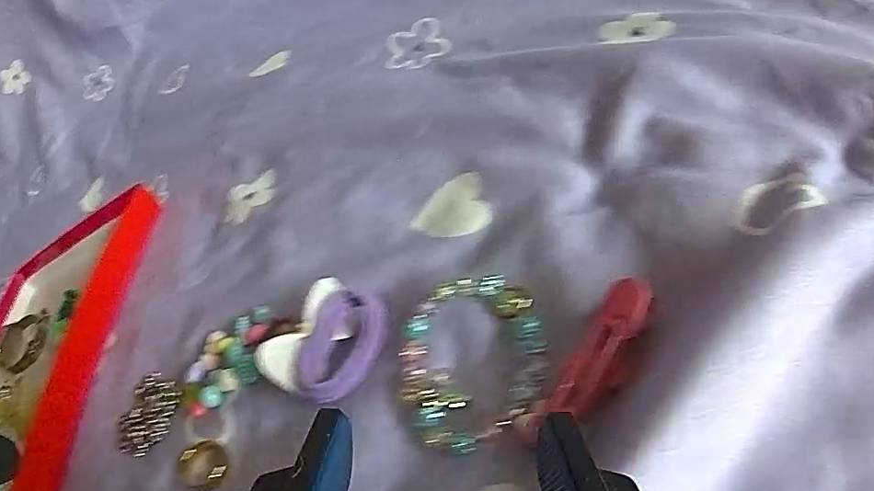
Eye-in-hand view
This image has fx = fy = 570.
Input: From this photo, how wide is the purple scrunchie at column 346, row 304?
a: 2.7 cm
b: 7.1 cm
c: 4.4 cm
Output: a
Input: From the camera, how far is the purple scrunchie at column 346, row 304?
a: 37.8 cm
b: 64.1 cm
c: 108.7 cm
d: 22.3 cm
Output: d
Input: Give me the depth of the red clip at column 597, row 367.
a: 16.2 cm
b: 26.2 cm
c: 10.0 cm
Output: a
